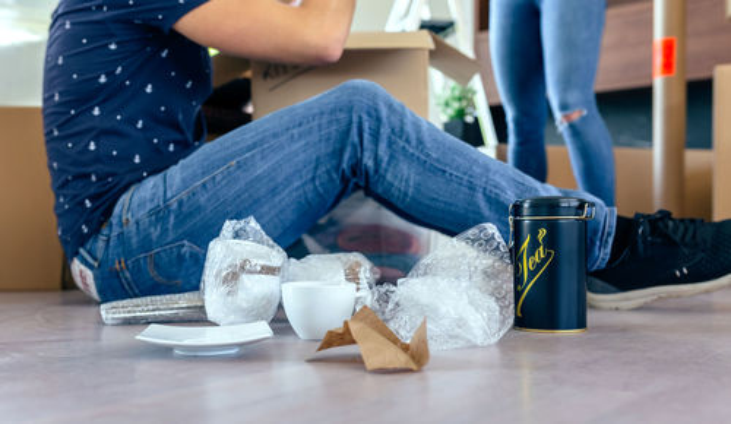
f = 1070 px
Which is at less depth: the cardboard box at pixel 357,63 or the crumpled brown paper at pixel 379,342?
the crumpled brown paper

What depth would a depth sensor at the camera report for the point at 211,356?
1.28 m

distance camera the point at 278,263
1.49 m

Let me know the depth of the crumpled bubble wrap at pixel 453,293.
1.36 m

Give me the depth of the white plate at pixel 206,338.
1.30 m

